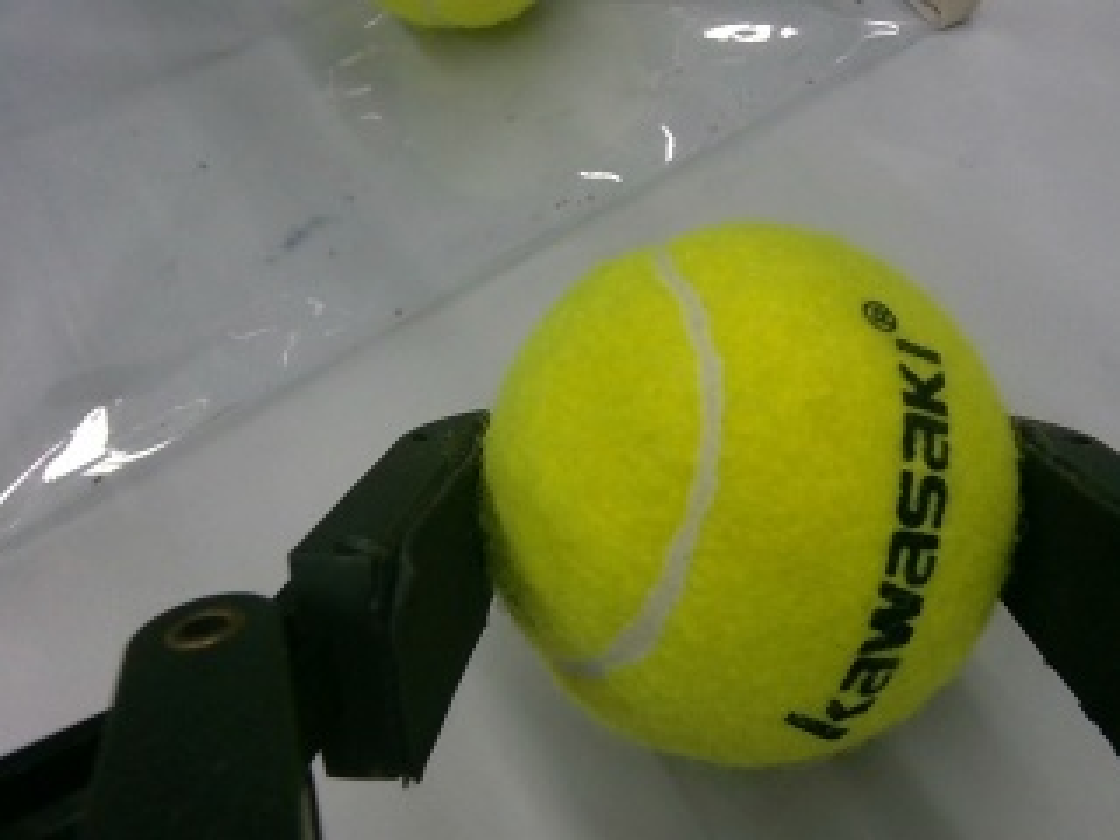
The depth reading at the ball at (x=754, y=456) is 7 cm.
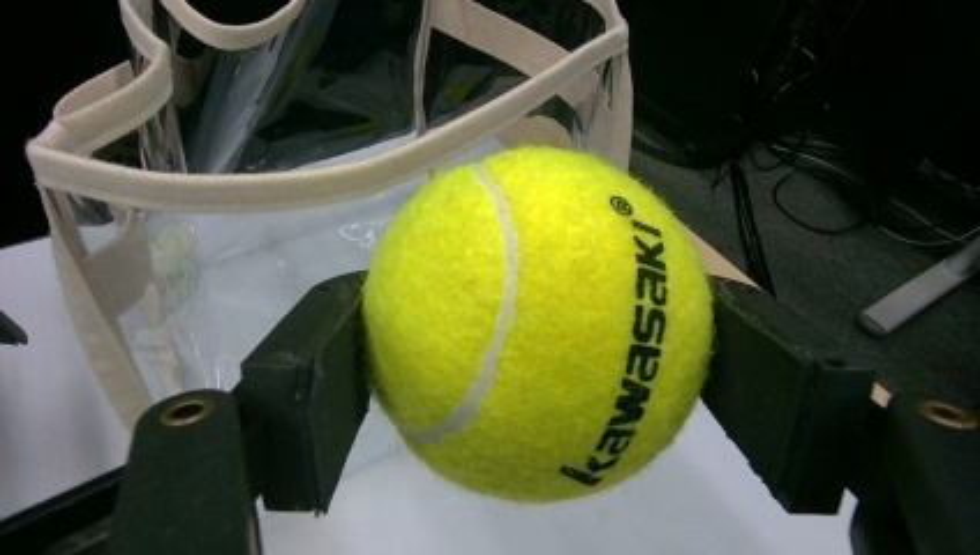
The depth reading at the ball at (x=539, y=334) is 7 cm.
